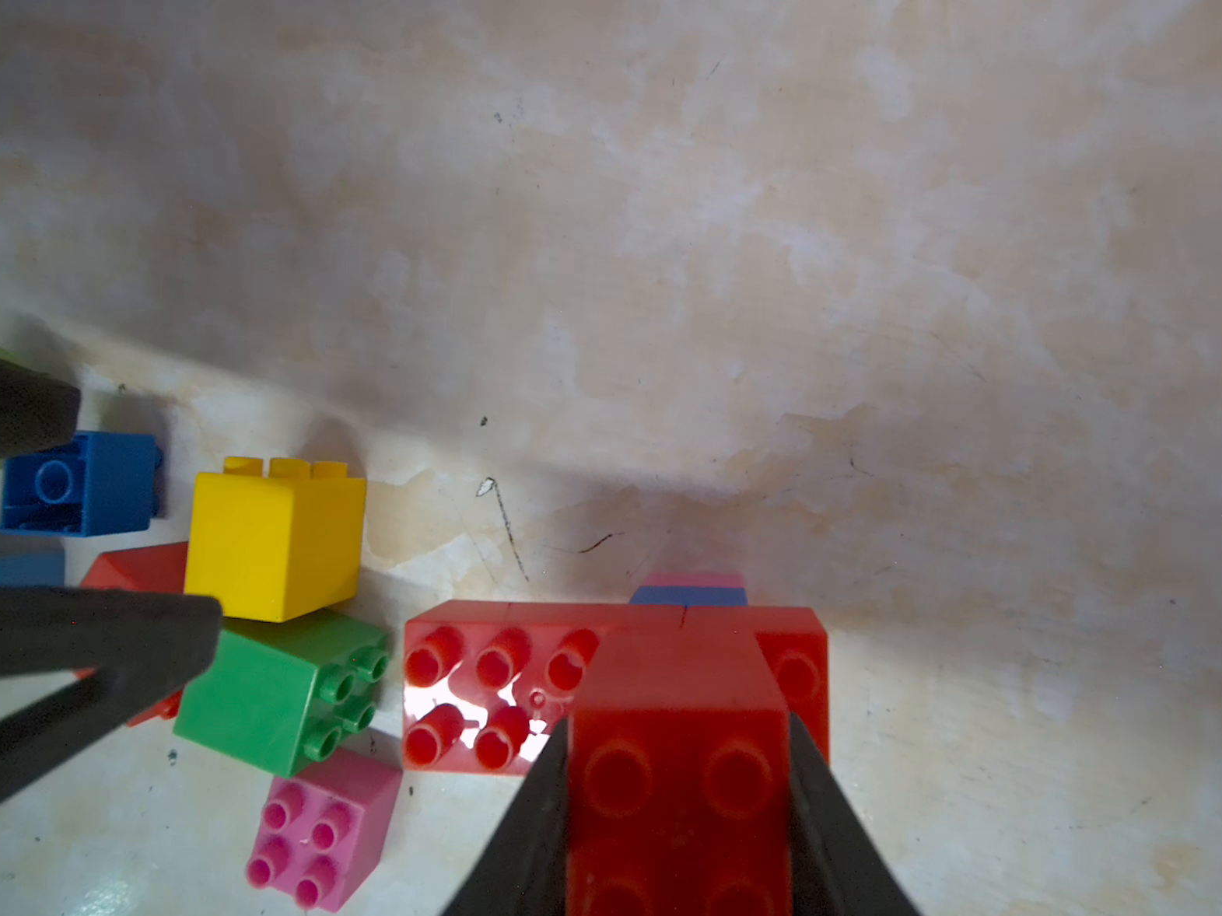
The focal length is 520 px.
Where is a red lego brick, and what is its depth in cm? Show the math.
Pixel: (680, 766)
Edges: (568, 779), (788, 779)
Apparent size = 788 - 568 = 220 px
Real size: about 3.1 cm
Distance = focal length * real size / apparent size = 520 * 3.1 / 220 = 7.3 cm
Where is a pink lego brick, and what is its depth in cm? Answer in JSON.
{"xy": [327, 811], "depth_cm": 15.9}
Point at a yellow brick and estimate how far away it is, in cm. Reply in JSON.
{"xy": [275, 529], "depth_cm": 15.2}
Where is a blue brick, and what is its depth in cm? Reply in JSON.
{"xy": [78, 491], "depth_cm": 17.1}
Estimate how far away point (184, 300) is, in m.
0.192
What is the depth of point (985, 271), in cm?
16.7
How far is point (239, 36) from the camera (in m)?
0.194
